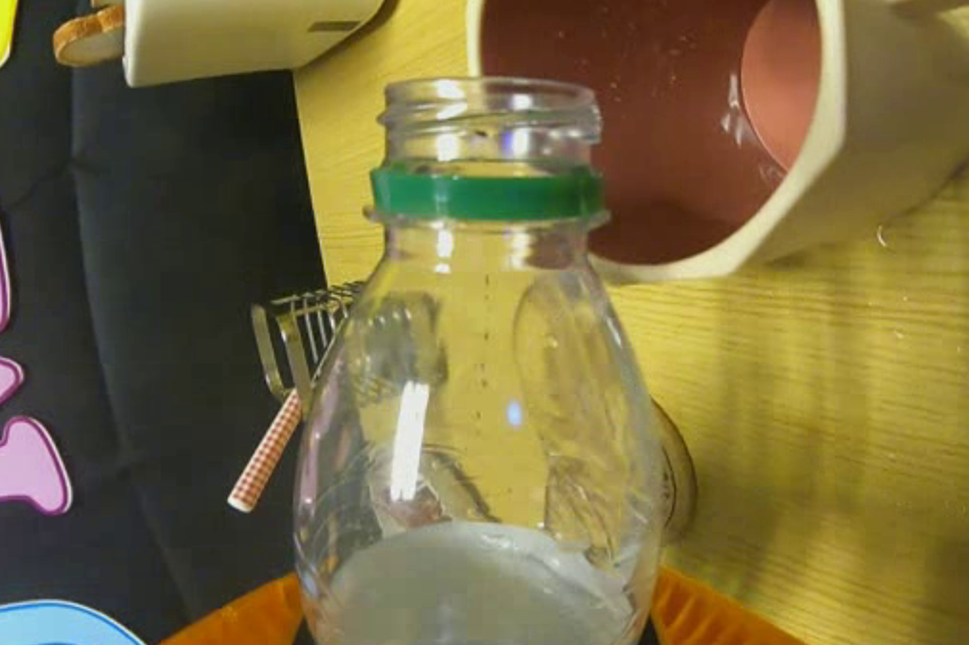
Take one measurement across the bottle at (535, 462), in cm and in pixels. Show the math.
True span ≈ 5.6 cm
Endpoints: (305, 462), (661, 462)
Span in pixels = 661 − 305 = 356 px
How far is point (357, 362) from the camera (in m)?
0.088
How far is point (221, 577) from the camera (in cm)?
56.6
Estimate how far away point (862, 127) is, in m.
0.087
